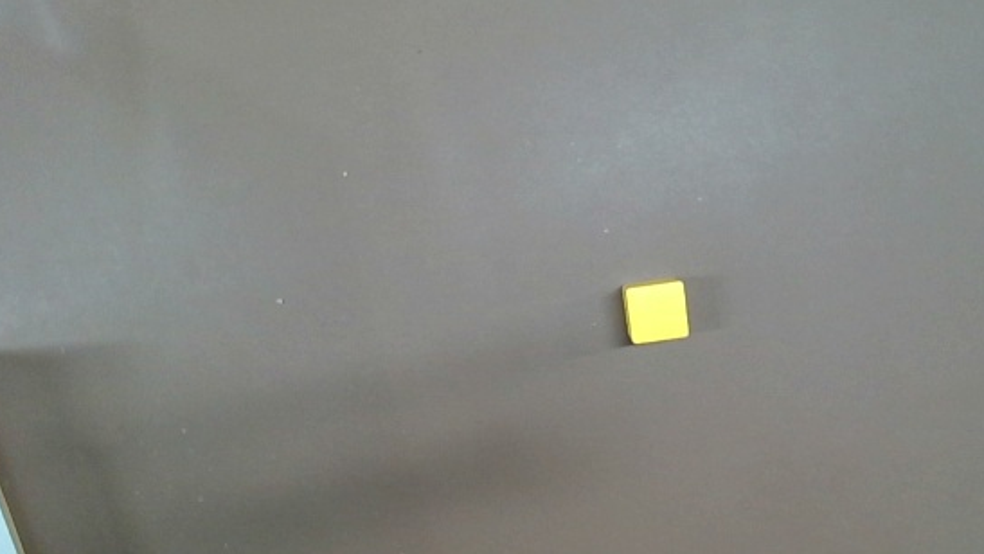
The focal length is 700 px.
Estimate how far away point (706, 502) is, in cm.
68.5
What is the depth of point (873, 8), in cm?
60.7
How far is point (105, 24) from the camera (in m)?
0.620
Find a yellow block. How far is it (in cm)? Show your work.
Pixel: (653, 304)
Opposite edges: (652, 281), (660, 340)
Span in the image = sqrt((660 - 652)^2 + (340 - 281)^2) = 60 px
Real span: about 5.2 cm
Depth = focal length * real span / span in the image = 700 * 5.2 / 60 = 60.7 cm
